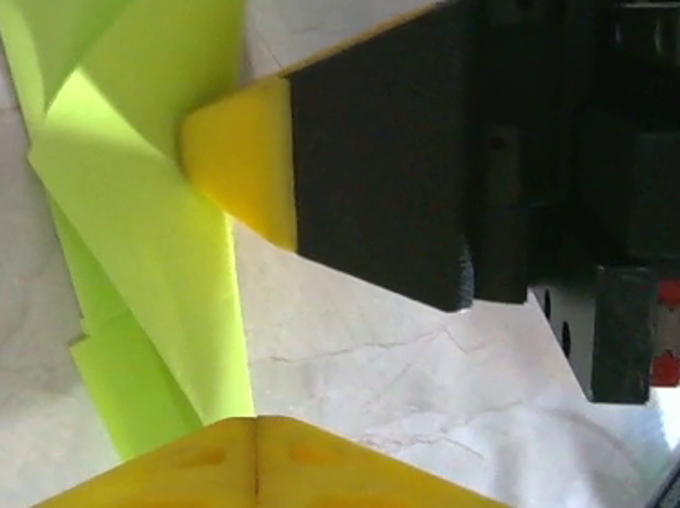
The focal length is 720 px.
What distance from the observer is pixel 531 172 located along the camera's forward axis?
137mm

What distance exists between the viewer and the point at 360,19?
0.203 meters

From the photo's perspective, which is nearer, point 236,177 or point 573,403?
point 236,177

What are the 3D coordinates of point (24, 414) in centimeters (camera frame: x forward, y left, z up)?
(14.2, 6.4, -3.3)

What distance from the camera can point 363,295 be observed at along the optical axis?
217mm

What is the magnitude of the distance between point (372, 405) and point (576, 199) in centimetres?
11.3

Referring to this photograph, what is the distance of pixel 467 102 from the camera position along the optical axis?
128 millimetres

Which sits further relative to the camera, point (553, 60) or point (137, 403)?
point (137, 403)

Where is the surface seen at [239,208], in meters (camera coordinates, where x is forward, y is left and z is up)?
(0.147, 0.021, 0.009)

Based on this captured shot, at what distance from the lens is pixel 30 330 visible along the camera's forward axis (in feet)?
0.460

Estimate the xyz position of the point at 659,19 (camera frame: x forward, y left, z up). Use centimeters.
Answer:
(11.1, -4.8, 3.6)

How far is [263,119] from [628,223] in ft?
0.213

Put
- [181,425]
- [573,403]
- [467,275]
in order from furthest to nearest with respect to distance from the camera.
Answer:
[573,403] → [181,425] → [467,275]

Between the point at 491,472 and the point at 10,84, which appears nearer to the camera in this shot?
the point at 10,84

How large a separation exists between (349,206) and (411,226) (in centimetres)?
1.2

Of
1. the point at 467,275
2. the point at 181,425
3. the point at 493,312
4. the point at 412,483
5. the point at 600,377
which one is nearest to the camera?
the point at 412,483

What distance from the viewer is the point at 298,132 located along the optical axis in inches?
5.23

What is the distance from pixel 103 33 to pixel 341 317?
0.348 ft

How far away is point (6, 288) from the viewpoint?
13.5 cm

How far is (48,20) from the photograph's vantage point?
134mm

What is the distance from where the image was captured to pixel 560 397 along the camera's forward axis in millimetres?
319

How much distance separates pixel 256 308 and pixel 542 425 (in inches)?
6.70
